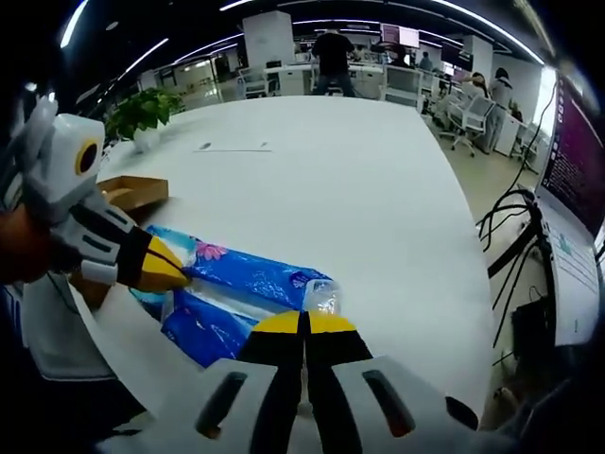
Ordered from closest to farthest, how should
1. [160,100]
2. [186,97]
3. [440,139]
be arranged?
[160,100]
[440,139]
[186,97]

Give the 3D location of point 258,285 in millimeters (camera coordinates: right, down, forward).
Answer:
(-32, 44, 135)

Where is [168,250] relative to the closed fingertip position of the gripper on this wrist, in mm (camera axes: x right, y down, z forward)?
(-132, -31, 21)

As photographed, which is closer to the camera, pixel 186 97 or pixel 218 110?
pixel 218 110

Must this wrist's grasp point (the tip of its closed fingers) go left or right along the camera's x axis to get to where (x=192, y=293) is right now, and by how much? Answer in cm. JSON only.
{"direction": "left", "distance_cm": 10.0}

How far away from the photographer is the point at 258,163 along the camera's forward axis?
1.399ft

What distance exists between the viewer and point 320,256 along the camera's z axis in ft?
0.839

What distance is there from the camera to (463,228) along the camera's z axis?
0.260 metres

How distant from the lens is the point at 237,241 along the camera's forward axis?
0.927ft

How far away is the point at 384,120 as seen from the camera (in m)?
0.576

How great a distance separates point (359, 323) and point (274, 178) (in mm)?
297

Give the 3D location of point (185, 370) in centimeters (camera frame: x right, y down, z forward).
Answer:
(-14.0, 17.5, 15.7)

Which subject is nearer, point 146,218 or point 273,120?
point 146,218

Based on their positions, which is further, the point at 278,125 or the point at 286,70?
the point at 286,70

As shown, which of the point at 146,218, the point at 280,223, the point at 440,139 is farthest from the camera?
the point at 440,139

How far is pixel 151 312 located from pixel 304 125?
60.1cm

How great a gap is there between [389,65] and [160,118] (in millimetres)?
2159

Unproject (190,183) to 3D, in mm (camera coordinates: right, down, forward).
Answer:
(-263, -93, 406)

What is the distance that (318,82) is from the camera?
89.69 inches

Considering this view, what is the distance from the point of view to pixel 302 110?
68.3 cm

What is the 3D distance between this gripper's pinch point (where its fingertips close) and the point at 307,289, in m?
0.013

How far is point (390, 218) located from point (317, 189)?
136 mm

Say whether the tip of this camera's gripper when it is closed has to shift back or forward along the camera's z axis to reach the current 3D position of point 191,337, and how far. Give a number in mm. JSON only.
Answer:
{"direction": "back", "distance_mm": 18}

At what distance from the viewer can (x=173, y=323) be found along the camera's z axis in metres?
0.114

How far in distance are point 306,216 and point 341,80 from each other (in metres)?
2.706

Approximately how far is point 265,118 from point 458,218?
0.676 m

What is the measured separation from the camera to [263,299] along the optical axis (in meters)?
0.132
